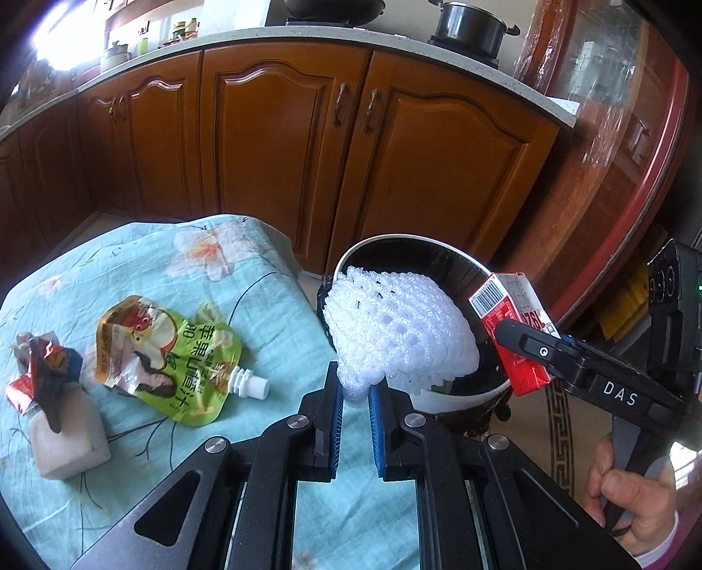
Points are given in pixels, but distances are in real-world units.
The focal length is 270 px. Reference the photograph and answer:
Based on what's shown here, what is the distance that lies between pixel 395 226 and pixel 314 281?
13.37 inches

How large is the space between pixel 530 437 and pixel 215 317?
3.143 feet

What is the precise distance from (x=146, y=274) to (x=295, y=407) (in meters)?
0.213

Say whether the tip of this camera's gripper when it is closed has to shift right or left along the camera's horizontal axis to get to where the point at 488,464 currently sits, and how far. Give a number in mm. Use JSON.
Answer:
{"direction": "right", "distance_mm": 37}

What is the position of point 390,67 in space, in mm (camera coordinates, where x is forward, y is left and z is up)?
(419, -72, 486)

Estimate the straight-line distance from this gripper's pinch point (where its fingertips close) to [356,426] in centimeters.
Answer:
7.0

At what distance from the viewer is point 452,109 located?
0.461 meters

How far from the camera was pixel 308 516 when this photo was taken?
0.424 ft

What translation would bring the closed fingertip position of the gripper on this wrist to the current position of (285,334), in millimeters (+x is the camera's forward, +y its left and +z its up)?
(88, 57, 5)

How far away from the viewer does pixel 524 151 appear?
1.557 feet

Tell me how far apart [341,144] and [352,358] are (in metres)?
0.603

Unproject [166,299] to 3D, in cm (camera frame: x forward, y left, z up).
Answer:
(21.6, 18.1, -0.1)

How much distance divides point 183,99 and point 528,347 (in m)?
0.943

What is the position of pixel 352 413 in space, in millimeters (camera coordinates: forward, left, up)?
(182, 3, -81)

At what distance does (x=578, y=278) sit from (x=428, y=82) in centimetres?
54.7

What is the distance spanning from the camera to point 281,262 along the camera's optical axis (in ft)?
0.946

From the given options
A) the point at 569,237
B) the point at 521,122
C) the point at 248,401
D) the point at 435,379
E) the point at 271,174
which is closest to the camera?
the point at 435,379

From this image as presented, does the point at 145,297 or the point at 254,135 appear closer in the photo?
the point at 145,297

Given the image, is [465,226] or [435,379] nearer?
[435,379]

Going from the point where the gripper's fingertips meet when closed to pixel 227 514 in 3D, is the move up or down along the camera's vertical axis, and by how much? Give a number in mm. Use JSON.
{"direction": "down", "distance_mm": 22}

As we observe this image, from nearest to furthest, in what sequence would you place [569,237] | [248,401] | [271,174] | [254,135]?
[248,401] → [569,237] → [254,135] → [271,174]

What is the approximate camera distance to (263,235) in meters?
0.315

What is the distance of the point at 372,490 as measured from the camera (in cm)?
14.7

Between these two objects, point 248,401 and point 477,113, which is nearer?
point 248,401

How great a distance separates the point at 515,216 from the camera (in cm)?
59.6

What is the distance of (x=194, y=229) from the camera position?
11.19 inches

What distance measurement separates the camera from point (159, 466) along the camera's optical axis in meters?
0.125
